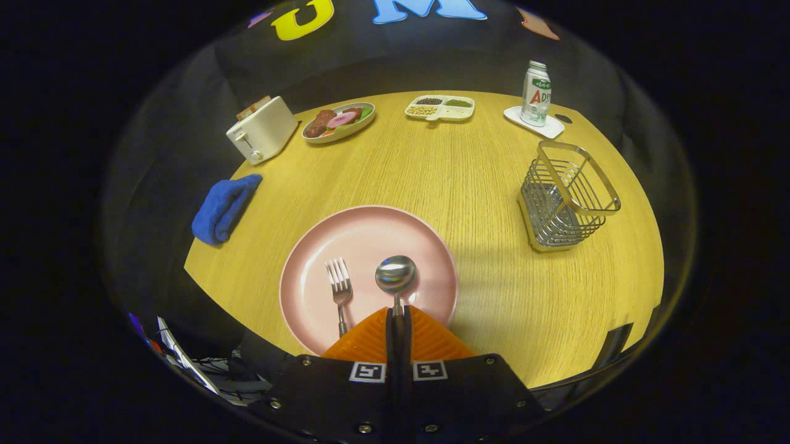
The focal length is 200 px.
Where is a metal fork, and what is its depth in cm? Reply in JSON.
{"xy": [339, 285], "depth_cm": 19.6}
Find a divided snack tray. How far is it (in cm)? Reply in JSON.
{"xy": [440, 107], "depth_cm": 37.5}
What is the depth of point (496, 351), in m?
0.136
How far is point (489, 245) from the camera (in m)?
0.196
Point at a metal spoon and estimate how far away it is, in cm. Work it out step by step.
Location: (395, 274)
Edge pixels: (375, 277), (407, 288)
Span in the image = √((407 - 375)² + (288 - 277)²) = 34 px
Real span ≈ 2.9 cm
Distance = focal length × real span / span in the image = 200 × 2.9 / 34 = 17.1 cm
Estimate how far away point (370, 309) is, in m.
0.181
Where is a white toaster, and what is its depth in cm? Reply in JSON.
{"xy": [262, 129], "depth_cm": 34.0}
